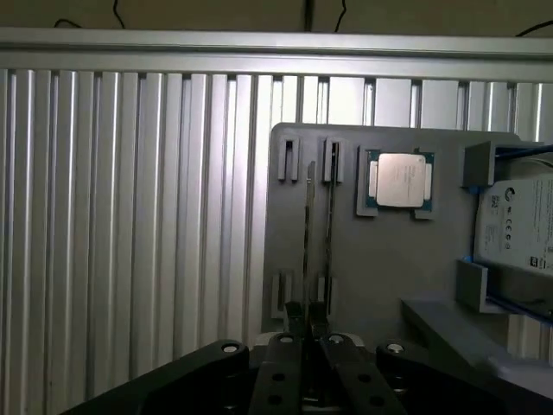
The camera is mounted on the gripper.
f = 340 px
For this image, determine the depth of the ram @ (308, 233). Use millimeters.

282 mm.

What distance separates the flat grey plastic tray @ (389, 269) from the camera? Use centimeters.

28.1 cm.

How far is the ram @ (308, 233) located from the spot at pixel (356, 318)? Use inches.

3.2 in.

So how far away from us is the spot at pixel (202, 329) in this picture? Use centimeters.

29.8 cm.

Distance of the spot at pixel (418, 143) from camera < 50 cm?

Yes.

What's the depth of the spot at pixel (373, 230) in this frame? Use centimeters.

28.1 cm.

